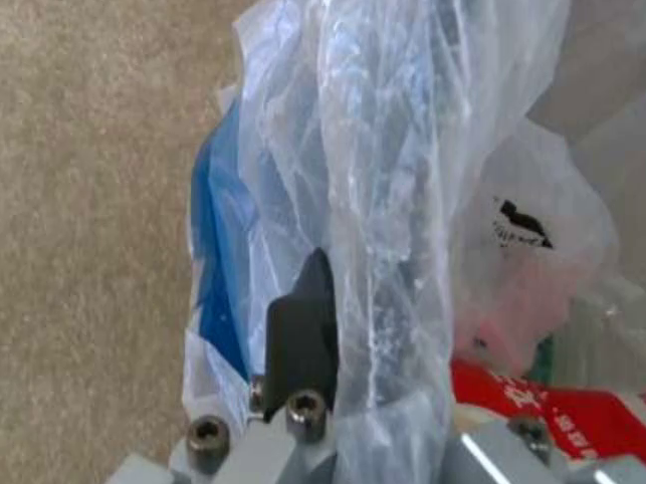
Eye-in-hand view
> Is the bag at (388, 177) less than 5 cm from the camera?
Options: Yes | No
No
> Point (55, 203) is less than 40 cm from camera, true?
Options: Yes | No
Yes
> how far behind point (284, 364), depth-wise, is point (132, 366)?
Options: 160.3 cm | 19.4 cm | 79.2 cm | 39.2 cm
19.4 cm
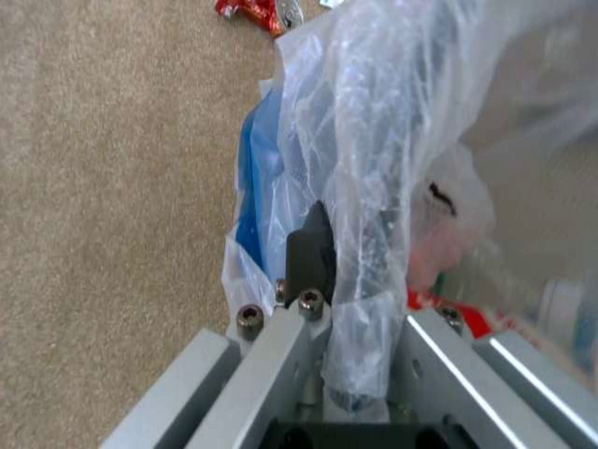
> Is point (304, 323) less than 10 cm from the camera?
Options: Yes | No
Yes
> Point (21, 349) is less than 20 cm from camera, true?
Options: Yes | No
No
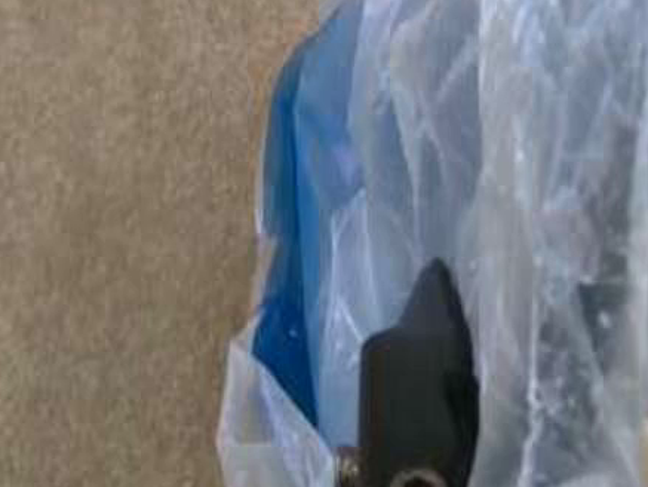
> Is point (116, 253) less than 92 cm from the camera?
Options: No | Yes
Yes
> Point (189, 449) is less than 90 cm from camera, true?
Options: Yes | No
Yes
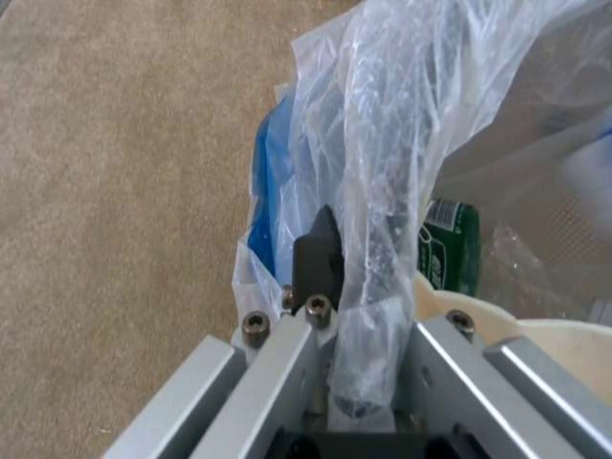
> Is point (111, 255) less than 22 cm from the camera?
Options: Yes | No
No
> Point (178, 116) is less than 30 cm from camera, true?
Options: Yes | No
No
